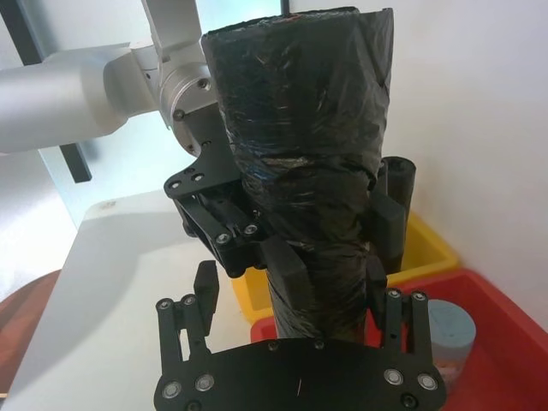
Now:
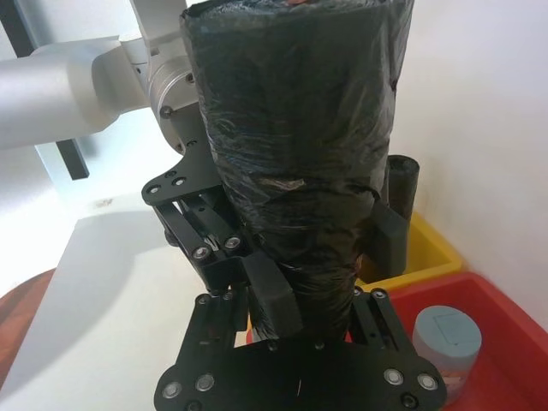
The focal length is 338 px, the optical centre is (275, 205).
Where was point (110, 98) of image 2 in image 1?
[120, 102]
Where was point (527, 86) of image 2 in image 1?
[515, 89]
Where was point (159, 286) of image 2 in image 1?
[164, 285]
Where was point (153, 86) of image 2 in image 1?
[165, 90]
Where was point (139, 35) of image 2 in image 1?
[150, 43]
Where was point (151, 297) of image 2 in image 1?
[155, 296]
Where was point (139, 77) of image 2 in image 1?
[148, 82]
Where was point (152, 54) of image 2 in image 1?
[164, 61]
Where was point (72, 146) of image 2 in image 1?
[75, 151]
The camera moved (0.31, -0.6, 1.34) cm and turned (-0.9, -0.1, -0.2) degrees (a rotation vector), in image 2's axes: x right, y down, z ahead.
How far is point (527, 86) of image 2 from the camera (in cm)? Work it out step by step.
Match in image 1: (515, 89)
Lens distortion: small
Corrected for the turn = (515, 89) rotated by (0.9, 0.1, 0.2) degrees = (518, 84)
Parallax in x = 518 - 527 = -9 px, too small to triangulate
Depth by eye ~ 25.5 cm
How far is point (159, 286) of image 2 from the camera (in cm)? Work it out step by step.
Match in image 1: (164, 285)
Lens distortion: small
Corrected for the turn = (164, 285) rotated by (0.9, 0.1, 0.2) degrees = (165, 279)
Parallax in y = 279 - 286 = -7 px, too small to triangulate
Depth by eye ~ 46.2 cm
